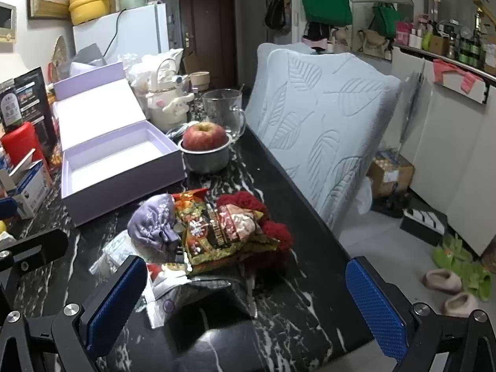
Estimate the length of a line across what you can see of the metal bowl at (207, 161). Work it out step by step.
Actual span ≈ 8.0 cm
Edges: (184, 158), (229, 152)
Span in pixels = √((229 - 184)² + (158 - 152)²) = 45 px
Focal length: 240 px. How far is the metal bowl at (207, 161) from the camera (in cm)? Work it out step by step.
Depth = focal length · actual span / span in pixels = 240 · 8.0 / 45 = 42.7 cm
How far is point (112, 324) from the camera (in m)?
0.069
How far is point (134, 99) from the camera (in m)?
0.574
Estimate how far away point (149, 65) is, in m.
0.610
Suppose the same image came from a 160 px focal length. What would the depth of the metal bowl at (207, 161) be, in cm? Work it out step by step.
Depth = focal length · actual span / span in pixels = 160 · 8.0 / 45 = 28.4 cm
